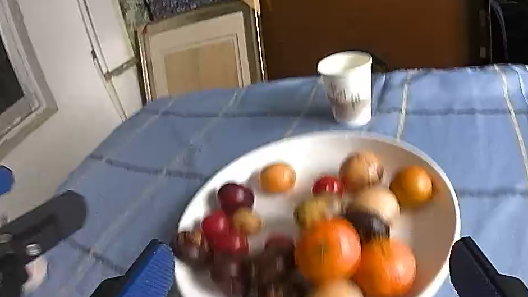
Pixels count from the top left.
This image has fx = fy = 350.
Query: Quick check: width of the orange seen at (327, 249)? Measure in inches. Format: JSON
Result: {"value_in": 1.8}
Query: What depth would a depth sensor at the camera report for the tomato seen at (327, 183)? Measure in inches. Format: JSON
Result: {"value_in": 12.9}
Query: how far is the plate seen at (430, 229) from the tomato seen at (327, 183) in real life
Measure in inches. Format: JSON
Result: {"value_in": 4.2}
